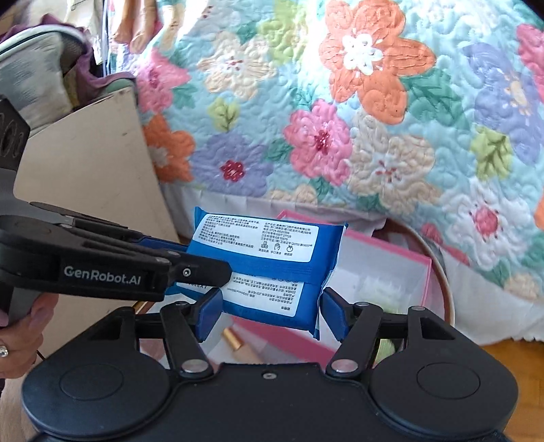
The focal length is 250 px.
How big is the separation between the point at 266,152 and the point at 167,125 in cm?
20.2

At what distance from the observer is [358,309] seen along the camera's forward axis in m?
0.09

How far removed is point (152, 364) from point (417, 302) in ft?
1.27

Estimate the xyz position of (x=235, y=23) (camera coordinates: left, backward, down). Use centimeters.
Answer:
(6.5, -34.6, -39.6)

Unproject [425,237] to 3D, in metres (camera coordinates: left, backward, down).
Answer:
(-0.255, -0.362, 0.004)

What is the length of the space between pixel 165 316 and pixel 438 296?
431 millimetres

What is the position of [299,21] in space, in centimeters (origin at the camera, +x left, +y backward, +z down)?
(-4.8, -30.4, -35.3)

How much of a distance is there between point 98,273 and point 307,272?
0.10 m

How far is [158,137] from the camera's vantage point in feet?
1.46

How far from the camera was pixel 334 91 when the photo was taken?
0.32 metres

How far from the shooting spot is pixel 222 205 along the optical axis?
1.734 feet

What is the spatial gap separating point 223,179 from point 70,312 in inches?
15.55

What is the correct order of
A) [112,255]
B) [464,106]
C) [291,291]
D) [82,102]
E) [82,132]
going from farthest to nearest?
[82,102]
[82,132]
[464,106]
[291,291]
[112,255]

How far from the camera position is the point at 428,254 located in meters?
0.36

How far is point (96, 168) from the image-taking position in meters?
0.32

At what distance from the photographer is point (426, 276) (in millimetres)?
341

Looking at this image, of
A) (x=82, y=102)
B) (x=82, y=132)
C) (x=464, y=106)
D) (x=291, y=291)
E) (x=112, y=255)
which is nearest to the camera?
(x=112, y=255)

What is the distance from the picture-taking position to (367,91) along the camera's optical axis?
0.878 feet

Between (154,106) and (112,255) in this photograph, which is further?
(154,106)

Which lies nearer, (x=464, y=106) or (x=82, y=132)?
(x=464, y=106)

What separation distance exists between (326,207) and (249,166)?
168 millimetres

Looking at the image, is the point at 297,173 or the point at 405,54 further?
the point at 297,173

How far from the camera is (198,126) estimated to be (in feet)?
1.39
